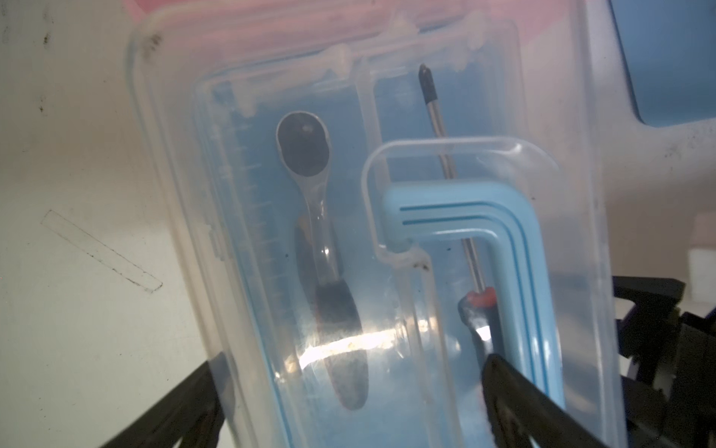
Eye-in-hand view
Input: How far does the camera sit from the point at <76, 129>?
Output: It's roughly 17.6cm from the lens.
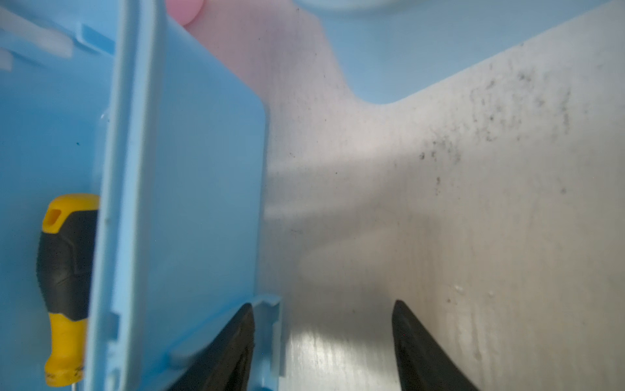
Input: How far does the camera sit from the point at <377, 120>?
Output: It's roughly 10.7cm from the lens.
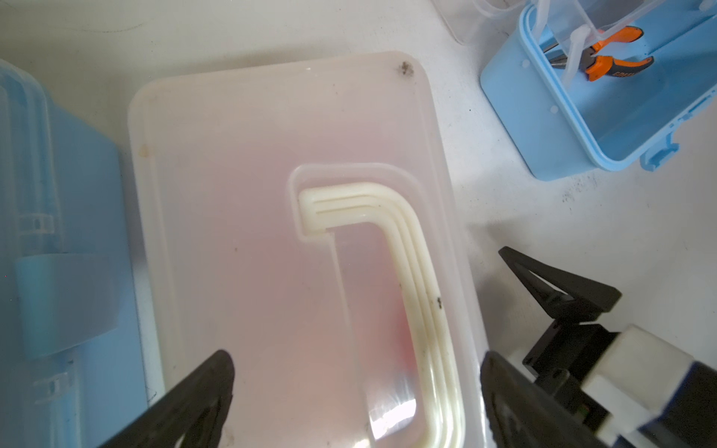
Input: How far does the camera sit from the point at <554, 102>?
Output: It's roughly 21.9cm from the lens.
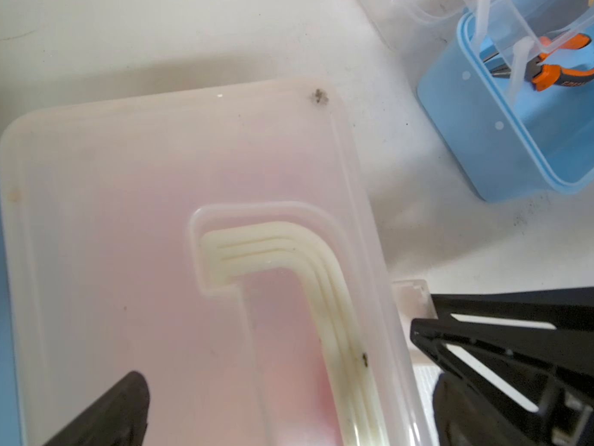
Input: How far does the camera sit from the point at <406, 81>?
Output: It's roughly 28.9cm from the lens.
